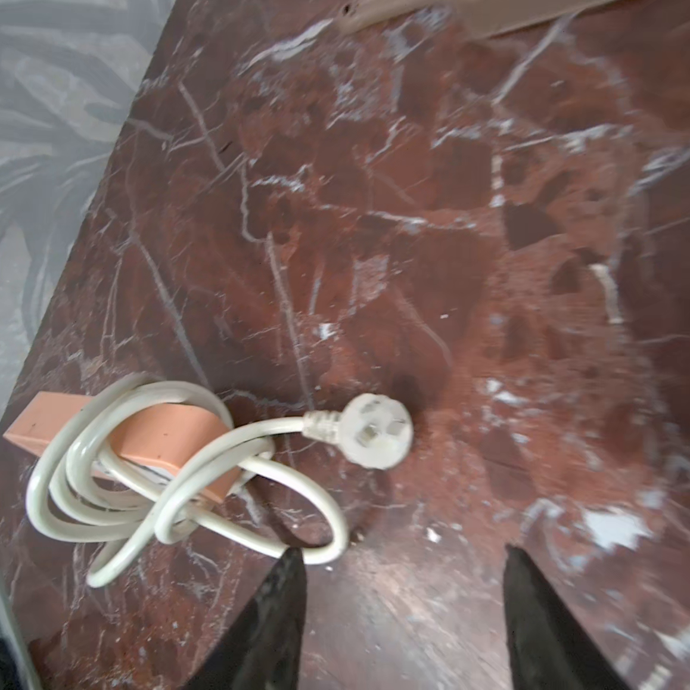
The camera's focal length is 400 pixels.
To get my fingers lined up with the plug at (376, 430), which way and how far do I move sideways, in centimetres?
1.3 cm to the left

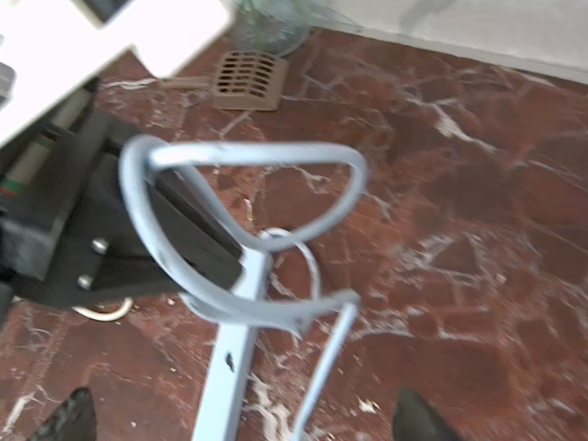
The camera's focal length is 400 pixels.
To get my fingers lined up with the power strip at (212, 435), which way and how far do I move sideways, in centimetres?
2.7 cm to the left

